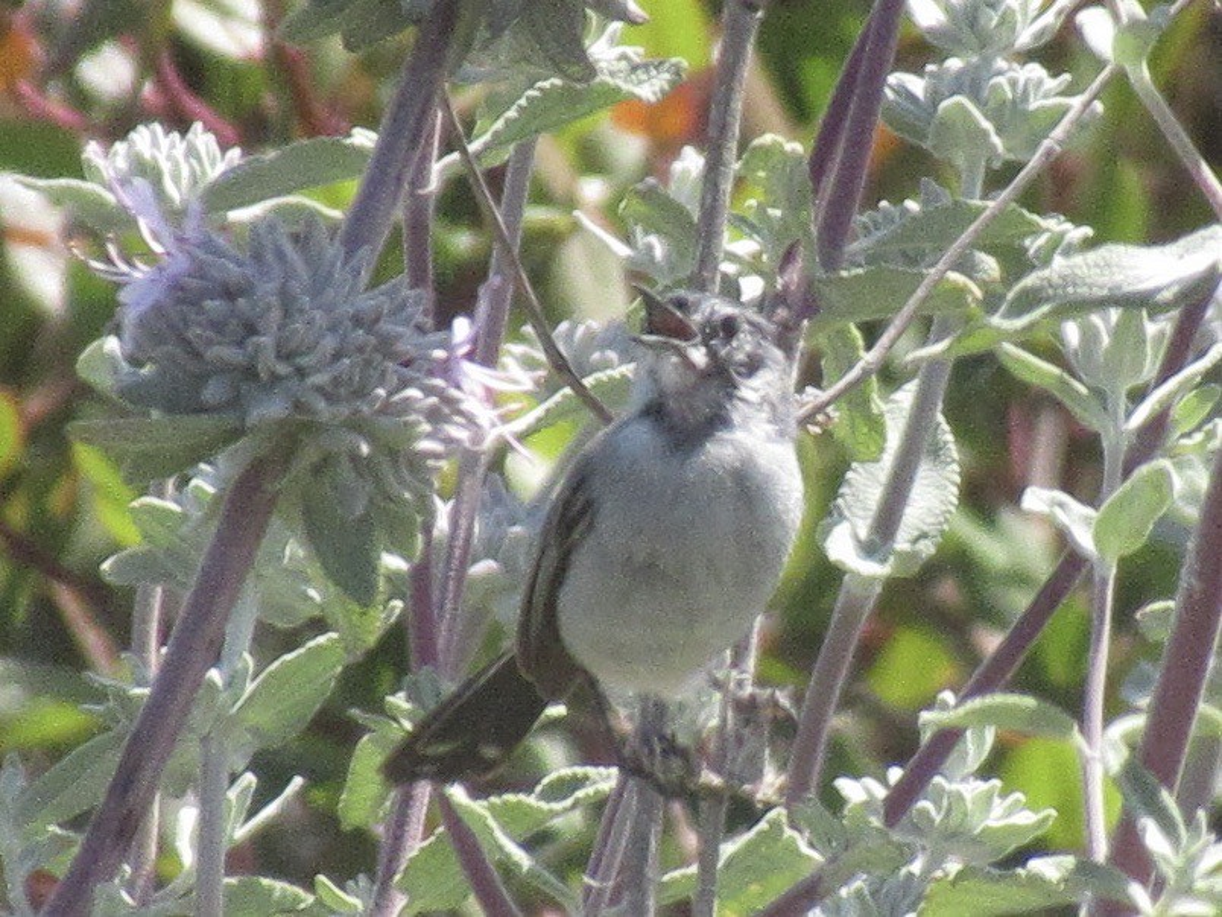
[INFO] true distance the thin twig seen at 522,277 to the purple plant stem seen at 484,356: 0.059 meters.
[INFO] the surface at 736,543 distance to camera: 0.586 meters.
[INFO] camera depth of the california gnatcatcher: 0.595 meters.
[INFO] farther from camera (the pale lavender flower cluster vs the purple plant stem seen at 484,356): The purple plant stem.
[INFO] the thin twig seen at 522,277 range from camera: 0.497 meters.
